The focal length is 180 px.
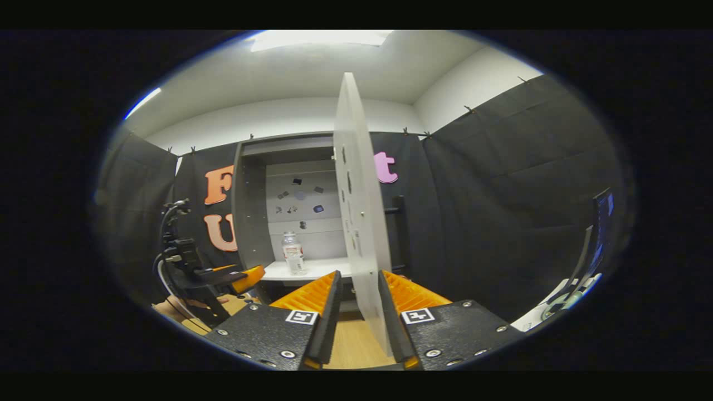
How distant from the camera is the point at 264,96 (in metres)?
1.580

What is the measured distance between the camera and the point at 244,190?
567 mm

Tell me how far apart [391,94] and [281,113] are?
162.3 centimetres

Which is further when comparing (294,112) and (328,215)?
(294,112)

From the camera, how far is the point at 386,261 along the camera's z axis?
0.176 meters

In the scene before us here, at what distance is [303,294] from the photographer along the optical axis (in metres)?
0.100

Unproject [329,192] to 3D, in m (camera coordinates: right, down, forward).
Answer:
(-0.144, -0.070, 0.888)

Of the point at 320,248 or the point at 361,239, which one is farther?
the point at 320,248

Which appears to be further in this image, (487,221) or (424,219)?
(424,219)

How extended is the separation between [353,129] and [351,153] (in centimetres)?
4.1

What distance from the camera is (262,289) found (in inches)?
22.71

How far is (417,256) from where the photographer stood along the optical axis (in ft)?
3.759

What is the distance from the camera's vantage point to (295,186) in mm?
863

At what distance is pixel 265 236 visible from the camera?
0.760m

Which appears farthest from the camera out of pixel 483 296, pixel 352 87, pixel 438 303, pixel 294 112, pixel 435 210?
pixel 294 112

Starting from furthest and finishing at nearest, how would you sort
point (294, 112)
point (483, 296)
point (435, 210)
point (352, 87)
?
point (294, 112), point (435, 210), point (483, 296), point (352, 87)

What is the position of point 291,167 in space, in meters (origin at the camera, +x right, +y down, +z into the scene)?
(-0.354, -0.228, 0.870)

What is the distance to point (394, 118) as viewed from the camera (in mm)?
2249

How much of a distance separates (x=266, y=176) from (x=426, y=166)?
1.150 meters

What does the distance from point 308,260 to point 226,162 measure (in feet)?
3.195

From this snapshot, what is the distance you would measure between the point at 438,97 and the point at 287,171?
7.418ft

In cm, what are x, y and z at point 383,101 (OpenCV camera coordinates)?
(40.1, -181.7, 227.1)

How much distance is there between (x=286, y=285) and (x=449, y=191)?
1.282m
